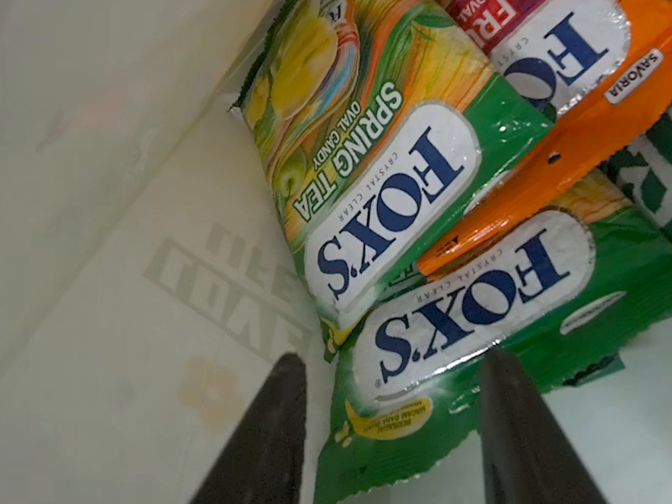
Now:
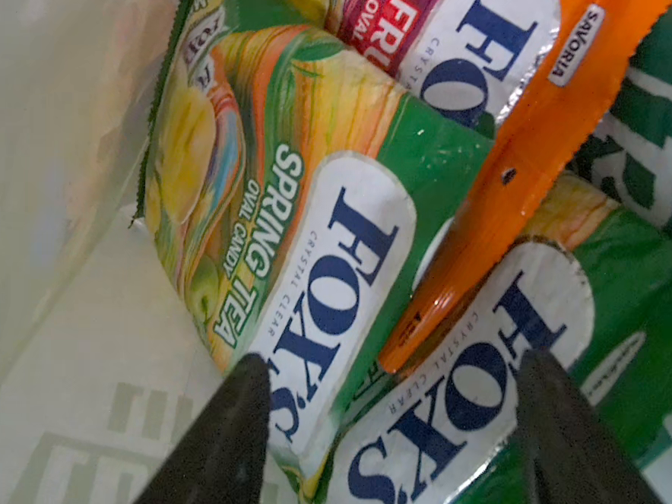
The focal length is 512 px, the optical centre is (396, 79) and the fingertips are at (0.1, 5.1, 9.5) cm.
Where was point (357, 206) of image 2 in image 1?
[436, 144]
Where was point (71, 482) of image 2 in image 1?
[181, 275]
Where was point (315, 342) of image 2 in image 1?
[375, 233]
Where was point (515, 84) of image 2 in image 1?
[578, 91]
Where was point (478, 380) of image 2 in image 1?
[491, 294]
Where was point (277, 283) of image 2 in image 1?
[355, 183]
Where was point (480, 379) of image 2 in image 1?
[493, 294]
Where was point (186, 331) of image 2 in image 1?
[265, 201]
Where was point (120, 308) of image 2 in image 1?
[219, 169]
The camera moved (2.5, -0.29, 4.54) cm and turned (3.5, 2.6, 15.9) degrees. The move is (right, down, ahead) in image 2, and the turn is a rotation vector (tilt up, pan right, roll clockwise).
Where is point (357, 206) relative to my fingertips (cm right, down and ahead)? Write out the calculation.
In image 1: (436, 144)
Lens distortion: small
Corrected for the turn = (436, 144) rotated by (-3.5, -2.6, -15.9) degrees = (434, 165)
Parallax in x = 434 - 357 = 77 px
Pixels from centre = 434 - 396 = 38 px
Depth = (focal length * move right - pixels from centre * move ahead) / parallax = (512 * 2.5 - 38 * 4.54) / 77 = (1280 - 172.52) / 77 = 1107.48 / 77 = 14.4 cm
Right of the camera: about -1.1 cm
Down from the camera: about 3.3 cm
Offset = (right, down, depth) - fingertips = (-1.1, 3.3, 14.4) - (0.1, 5.1, 9.5) = (-1.2, -1.8, 4.9) cm
Would closing now pinch that exact spot? no
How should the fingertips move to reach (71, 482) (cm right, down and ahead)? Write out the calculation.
In image 1: (181, 275)
Lens distortion: small
Corrected for the turn = (181, 275) rotated by (-3.5, -2.6, -15.9) degrees = (217, 373)
Parallax in x = 217 - 71 = 146 px
Pixels from centre = 217 - 396 = -179 px
Depth = (focal length * move right - pixels from centre * move ahead) / parallax = (512 * 2.5 - (-179) * 4.54) / 146 = (1280 - (-812.66)) / 146 = 2092.66 / 146 = 14.3 cm
Right of the camera: about -9.1 cm
Down from the camera: about 10.5 cm
Offset = (right, down, depth) - fingertips = (-9.1, 10.5, 14.3) - (0.1, 5.1, 9.5) = (-9.2, 5.4, 4.8) cm
Would closing now pinch that exact spot? no
